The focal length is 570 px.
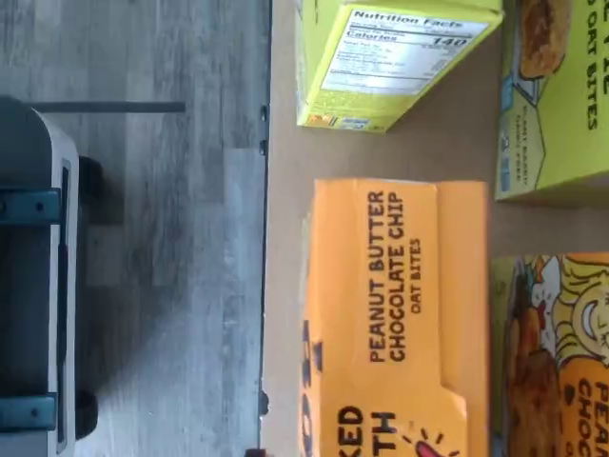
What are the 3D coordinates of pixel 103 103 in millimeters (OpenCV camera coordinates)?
(-373, -241, 1029)

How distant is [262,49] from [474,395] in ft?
3.230

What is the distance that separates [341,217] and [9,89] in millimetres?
1056

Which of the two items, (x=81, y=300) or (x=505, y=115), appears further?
(x=81, y=300)

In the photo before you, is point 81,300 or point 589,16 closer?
point 589,16

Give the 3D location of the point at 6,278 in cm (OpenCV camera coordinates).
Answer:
(-36.2, 4.7, 68.2)

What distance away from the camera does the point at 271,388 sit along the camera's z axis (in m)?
0.303

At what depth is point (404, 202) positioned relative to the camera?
0.521 feet

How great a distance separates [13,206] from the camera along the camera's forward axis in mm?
661

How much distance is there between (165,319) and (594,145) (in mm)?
891

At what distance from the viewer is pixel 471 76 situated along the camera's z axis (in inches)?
12.34

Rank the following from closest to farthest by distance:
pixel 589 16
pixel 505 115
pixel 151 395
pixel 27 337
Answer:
pixel 589 16
pixel 505 115
pixel 27 337
pixel 151 395

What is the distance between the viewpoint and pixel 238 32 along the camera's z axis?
1.049 metres

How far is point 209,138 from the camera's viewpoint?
1.036 meters

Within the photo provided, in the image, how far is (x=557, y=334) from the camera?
237mm

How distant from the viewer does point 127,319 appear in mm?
1010

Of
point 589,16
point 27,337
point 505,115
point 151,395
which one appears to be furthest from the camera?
point 151,395

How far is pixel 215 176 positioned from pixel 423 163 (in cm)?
76.2

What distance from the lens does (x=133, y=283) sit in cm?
101.4

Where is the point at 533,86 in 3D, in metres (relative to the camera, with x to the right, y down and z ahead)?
(0.104, -0.072, 0.272)

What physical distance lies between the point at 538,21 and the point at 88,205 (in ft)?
2.941

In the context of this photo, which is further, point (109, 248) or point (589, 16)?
point (109, 248)

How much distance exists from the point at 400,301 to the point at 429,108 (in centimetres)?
18.3
